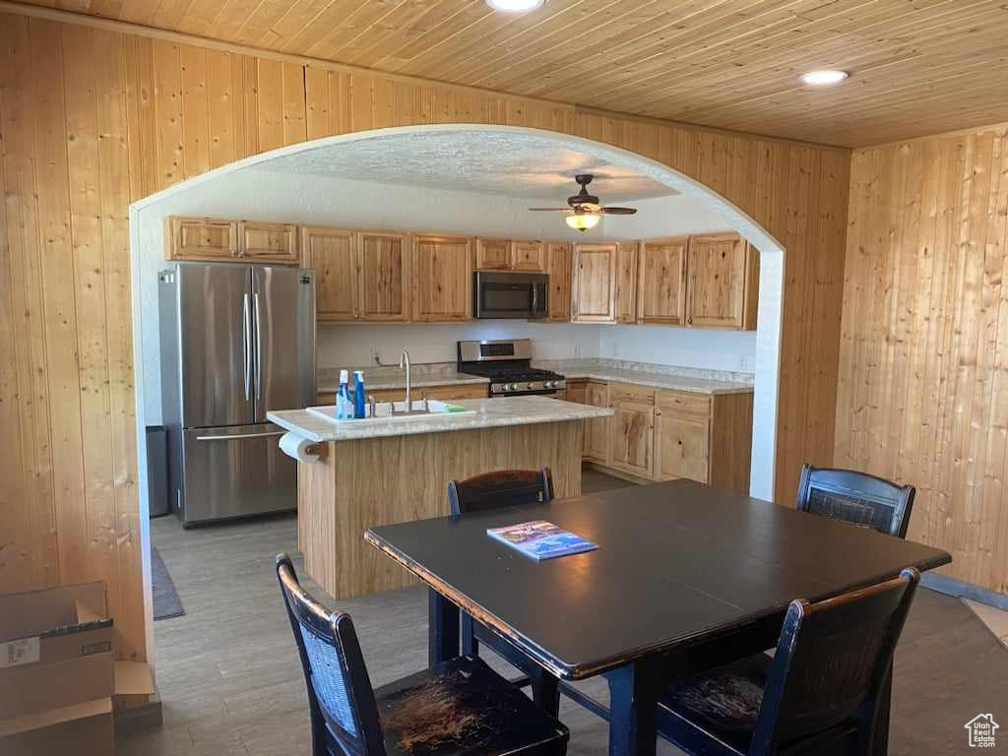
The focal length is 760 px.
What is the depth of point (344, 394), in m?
4.020
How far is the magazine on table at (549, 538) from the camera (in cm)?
225.6
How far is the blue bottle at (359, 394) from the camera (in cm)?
401.2
